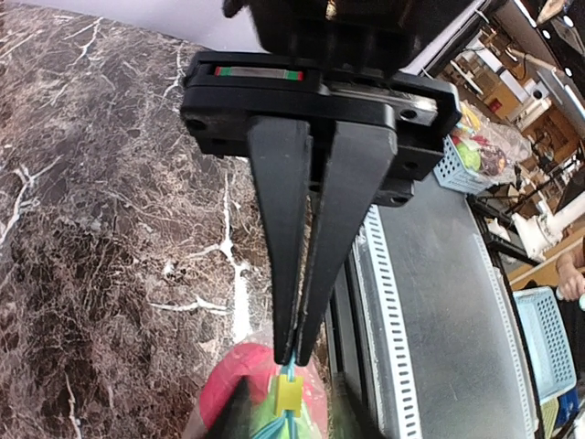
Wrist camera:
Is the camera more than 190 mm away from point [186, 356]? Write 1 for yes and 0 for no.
1
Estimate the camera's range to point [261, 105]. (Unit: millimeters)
91 mm.
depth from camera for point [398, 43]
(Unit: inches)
2.3 in.
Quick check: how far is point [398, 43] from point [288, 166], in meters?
0.046 m.
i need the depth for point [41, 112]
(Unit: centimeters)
27.9 cm.
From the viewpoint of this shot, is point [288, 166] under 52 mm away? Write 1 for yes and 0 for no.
0
